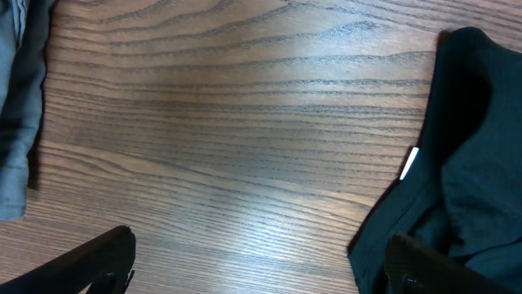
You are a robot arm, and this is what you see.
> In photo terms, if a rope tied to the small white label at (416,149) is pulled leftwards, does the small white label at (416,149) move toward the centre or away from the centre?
Toward the centre
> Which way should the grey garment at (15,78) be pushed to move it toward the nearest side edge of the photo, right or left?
Left
